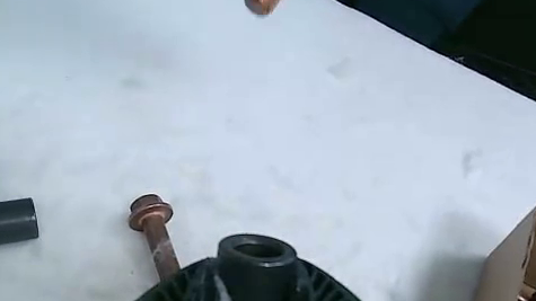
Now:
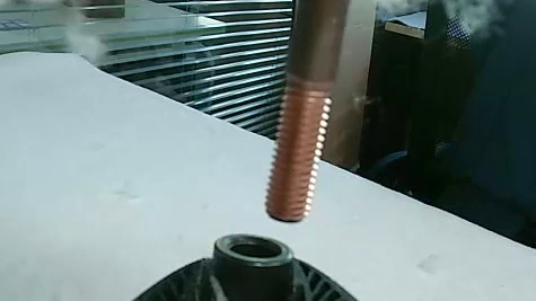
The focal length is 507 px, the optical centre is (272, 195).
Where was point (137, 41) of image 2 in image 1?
out of view
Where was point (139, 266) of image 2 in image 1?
[3, 57]
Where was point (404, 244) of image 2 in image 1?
[317, 47]
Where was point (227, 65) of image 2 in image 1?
out of view
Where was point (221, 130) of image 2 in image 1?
out of view
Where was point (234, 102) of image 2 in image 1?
out of view
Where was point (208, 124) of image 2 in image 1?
out of view
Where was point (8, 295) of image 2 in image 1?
out of view
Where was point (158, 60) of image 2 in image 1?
out of view
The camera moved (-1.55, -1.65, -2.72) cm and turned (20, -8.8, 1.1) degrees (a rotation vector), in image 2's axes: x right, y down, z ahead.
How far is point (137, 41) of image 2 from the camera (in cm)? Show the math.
Same point in image 1: out of view, so can't triangulate
Estimated depth: about 96.1 cm
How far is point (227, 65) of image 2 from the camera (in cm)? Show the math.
Same point in image 1: out of view, so can't triangulate
Estimated depth: about 112.2 cm
